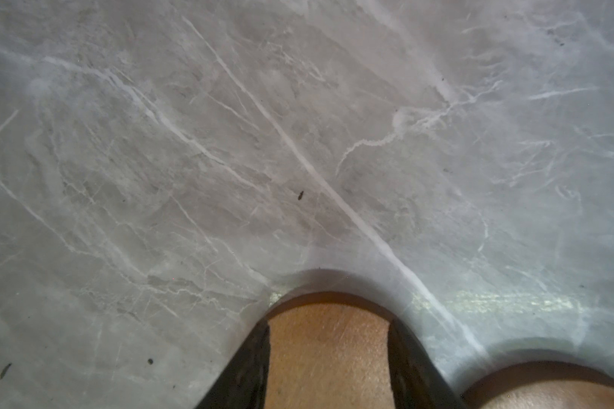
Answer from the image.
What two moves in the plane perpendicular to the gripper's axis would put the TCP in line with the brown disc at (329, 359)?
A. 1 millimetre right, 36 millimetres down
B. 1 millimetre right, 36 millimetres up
A.
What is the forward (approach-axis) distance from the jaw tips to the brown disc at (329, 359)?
14 millimetres
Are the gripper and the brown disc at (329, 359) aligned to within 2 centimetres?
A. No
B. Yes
A.
